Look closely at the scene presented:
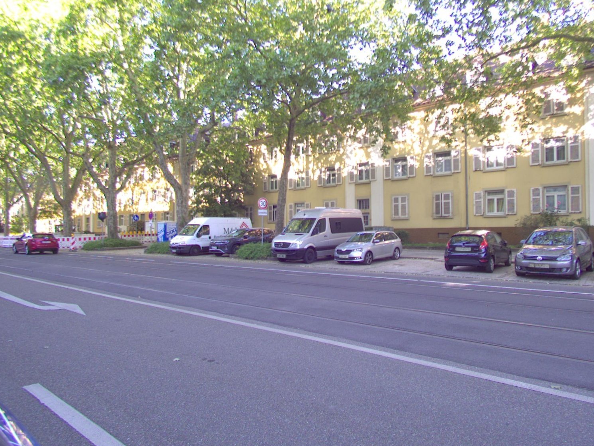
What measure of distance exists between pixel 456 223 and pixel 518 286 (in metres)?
18.2

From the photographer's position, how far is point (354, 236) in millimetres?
19026

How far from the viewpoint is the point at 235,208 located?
39.6m

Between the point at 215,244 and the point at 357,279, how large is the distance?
43.6ft

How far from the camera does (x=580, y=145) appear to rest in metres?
22.1

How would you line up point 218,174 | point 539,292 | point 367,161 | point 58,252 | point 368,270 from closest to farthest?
1. point 539,292
2. point 368,270
3. point 58,252
4. point 367,161
5. point 218,174

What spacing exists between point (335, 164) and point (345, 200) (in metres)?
3.21

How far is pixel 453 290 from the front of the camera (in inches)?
354

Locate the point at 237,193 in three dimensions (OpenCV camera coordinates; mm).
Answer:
(-5671, -2745, 38471)

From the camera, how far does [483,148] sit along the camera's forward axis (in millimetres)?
25772

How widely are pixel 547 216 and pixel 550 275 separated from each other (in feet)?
43.6

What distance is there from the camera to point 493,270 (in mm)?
13595

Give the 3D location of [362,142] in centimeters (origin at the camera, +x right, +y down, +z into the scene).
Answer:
(534, -639, 3201)

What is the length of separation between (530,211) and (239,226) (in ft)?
61.4

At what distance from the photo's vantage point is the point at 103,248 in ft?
111

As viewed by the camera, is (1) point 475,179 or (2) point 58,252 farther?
(2) point 58,252

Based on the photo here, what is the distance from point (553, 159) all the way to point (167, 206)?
41859 mm

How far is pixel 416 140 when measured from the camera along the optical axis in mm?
28941

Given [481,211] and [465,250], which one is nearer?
[465,250]

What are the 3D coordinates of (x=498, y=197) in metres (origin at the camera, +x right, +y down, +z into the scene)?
(13.18, -1.62, 25.27)

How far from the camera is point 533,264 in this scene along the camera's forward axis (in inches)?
462

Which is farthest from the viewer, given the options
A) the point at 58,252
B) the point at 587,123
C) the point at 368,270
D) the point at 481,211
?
the point at 58,252

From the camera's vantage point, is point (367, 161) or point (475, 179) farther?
point (367, 161)
